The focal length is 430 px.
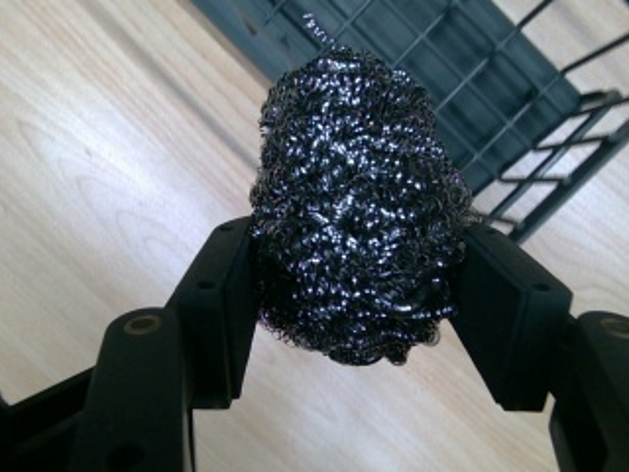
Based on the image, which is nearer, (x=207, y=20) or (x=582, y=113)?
(x=582, y=113)

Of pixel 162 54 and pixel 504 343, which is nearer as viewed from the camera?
pixel 504 343

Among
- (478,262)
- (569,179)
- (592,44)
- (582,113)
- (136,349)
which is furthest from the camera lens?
(592,44)

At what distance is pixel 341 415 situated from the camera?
25.3cm

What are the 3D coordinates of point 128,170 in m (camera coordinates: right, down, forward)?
(-0.106, -0.037, 0.243)

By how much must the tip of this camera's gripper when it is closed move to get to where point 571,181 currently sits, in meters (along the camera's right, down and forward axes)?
(0.073, -0.024, 0.023)

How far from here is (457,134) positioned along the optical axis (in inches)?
7.78

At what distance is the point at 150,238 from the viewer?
24.7 cm

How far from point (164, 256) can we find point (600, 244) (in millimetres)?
247

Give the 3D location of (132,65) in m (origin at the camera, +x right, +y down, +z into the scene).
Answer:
(-0.101, -0.094, 0.237)

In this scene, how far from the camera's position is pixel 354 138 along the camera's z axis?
0.082m

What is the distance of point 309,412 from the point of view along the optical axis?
0.834 feet

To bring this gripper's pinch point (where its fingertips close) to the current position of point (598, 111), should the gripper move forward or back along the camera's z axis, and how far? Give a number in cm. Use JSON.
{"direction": "forward", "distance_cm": 5.8}

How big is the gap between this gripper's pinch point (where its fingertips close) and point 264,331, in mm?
152

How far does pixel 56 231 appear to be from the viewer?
250 mm

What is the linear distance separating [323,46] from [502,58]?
83 millimetres

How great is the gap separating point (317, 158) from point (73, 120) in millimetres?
216

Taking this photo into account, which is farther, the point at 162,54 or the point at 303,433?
the point at 303,433

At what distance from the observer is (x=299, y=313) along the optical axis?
0.276 feet

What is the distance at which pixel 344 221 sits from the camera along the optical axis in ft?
0.265

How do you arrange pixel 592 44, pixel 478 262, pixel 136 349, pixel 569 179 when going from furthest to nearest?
pixel 592 44 → pixel 569 179 → pixel 478 262 → pixel 136 349

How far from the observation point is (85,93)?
0.787ft

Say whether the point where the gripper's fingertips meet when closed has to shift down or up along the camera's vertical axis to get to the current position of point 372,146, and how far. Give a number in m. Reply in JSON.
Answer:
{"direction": "up", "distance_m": 0.024}

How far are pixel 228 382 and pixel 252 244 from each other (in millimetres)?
30

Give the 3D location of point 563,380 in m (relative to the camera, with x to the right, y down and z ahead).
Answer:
(0.042, 0.024, 0.071)

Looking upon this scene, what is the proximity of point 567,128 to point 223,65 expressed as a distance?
0.180 metres

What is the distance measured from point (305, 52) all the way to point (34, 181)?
173 millimetres
